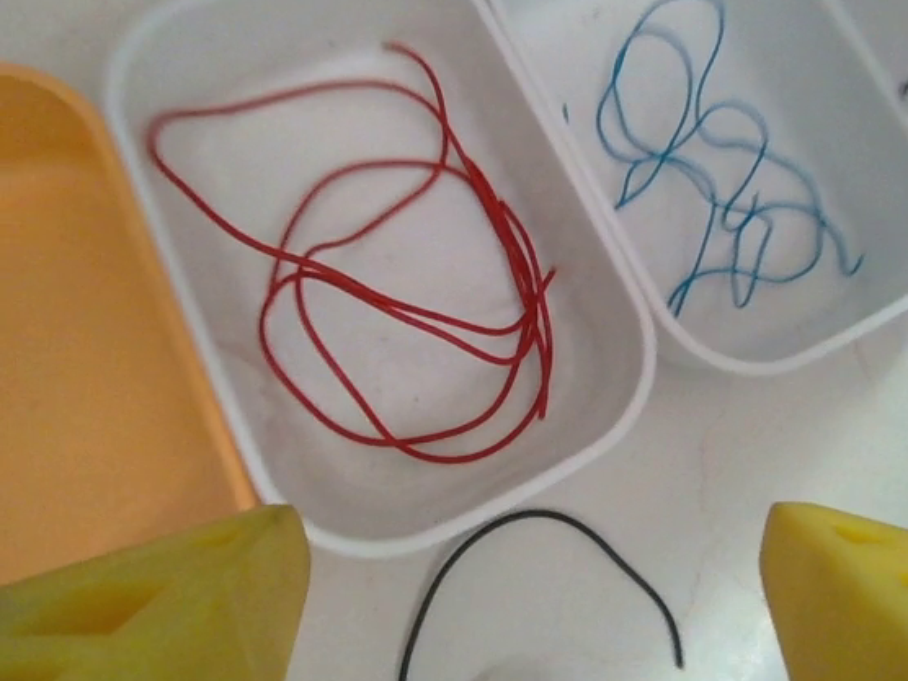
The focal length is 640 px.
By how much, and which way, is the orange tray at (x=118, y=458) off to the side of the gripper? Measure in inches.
left 7.0 inches
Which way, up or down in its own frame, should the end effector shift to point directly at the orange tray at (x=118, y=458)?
down
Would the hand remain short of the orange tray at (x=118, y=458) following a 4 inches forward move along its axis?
yep
